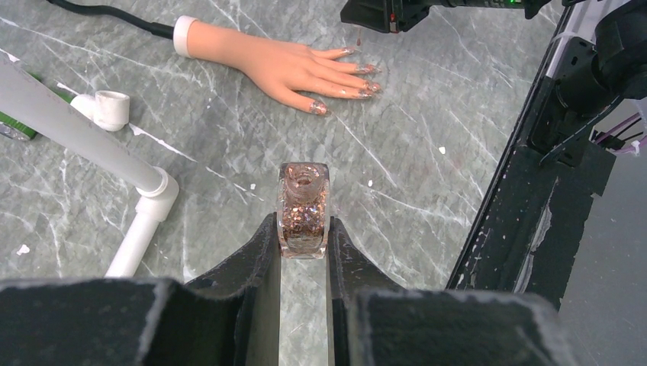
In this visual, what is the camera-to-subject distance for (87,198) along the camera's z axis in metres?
0.38

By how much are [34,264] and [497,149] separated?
0.57 meters

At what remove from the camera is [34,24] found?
0.44 metres

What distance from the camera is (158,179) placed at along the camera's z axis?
1.096 ft

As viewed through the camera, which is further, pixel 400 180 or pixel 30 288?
pixel 400 180

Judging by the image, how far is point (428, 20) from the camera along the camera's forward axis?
48.0 centimetres

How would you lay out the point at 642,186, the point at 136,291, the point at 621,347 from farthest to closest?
1. the point at 642,186
2. the point at 621,347
3. the point at 136,291

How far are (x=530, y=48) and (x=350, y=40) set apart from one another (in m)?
0.27

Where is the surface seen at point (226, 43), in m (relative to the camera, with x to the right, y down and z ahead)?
(-0.117, -0.174, 0.401)

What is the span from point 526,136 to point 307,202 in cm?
42.3

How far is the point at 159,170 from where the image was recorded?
34.4 cm

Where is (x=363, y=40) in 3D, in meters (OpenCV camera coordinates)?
(0.058, -0.204, 0.463)

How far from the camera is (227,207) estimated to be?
38.8 centimetres

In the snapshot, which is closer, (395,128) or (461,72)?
(395,128)

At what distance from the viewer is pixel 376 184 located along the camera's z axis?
407 mm

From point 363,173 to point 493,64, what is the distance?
0.840ft

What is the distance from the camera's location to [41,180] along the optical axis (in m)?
0.38
